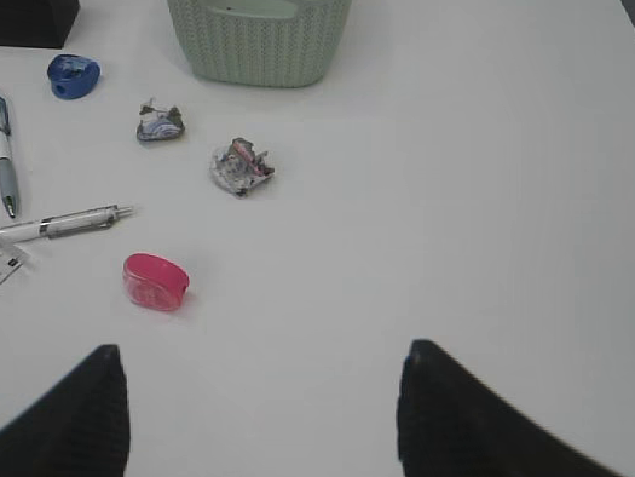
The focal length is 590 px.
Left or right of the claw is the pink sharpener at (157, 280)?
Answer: Left
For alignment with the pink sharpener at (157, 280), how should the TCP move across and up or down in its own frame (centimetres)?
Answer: 5.8 cm to the left, then 9.8 cm down
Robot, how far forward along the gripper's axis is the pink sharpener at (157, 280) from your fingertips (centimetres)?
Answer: 21.4 cm
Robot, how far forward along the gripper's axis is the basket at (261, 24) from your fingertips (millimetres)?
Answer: 405 mm
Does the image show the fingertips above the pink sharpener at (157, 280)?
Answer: No
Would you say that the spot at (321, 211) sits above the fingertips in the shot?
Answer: Yes
